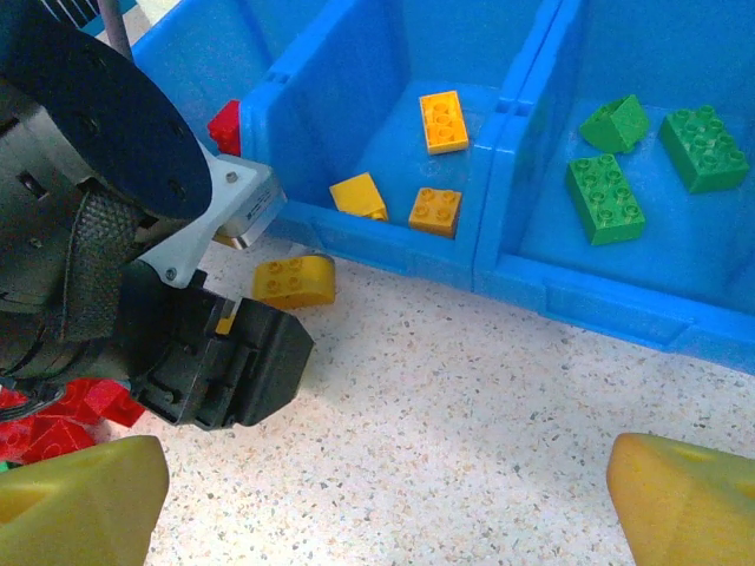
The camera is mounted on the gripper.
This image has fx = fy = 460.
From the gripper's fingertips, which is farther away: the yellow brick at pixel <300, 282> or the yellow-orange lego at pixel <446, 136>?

yellow-orange lego

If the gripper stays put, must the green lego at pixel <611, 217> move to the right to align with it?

no

